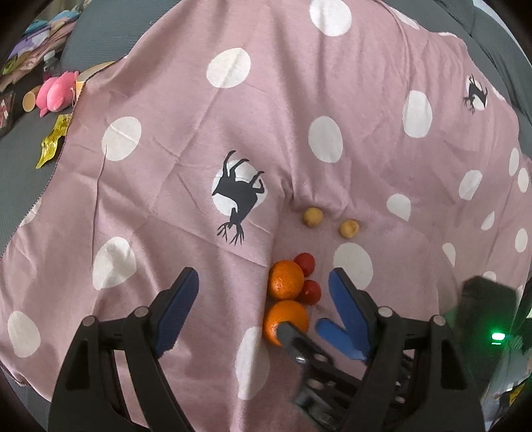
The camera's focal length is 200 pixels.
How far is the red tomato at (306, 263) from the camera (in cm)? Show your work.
True size ≈ 2.6 cm
Edge pixels: (299, 254), (313, 272)
Apparent size = √((313 − 299)² + (272 − 254)²) = 23 px
Distance from the camera = focal length × true size / apparent size = 200 × 2.6 / 23 = 22.6 cm
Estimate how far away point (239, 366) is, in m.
0.149
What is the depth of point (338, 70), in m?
0.221
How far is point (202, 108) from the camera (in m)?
0.248
